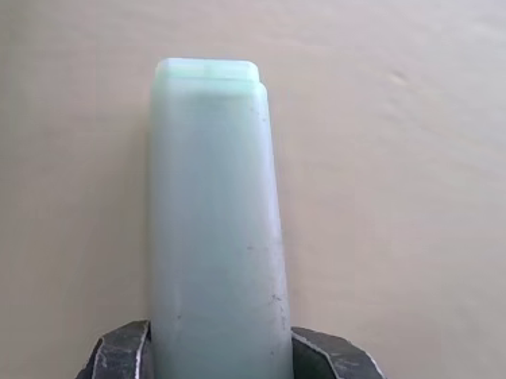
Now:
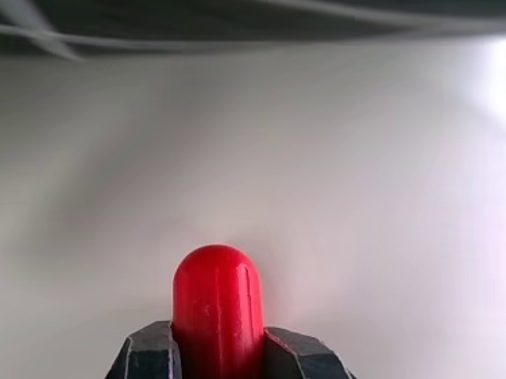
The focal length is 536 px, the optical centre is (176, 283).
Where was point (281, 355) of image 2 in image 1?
on the gripper
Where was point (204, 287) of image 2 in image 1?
moved
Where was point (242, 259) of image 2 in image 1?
moved
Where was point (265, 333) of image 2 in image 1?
on the gripper
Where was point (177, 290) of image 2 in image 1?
moved
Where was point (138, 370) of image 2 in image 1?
on the gripper
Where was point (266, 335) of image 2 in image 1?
on the gripper
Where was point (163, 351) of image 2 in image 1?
on the gripper
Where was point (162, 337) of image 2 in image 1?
on the gripper
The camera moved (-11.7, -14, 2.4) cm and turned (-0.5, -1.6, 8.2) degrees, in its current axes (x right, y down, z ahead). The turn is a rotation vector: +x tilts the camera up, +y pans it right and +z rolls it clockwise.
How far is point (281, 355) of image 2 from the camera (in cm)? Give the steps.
Match in image 1: it moves with the camera, so can't triangulate
Estimated depth ≈ 8.4 cm
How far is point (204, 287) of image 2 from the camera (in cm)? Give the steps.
Match in image 1: it moved, so can't triangulate
Estimated depth ≈ 9.3 cm
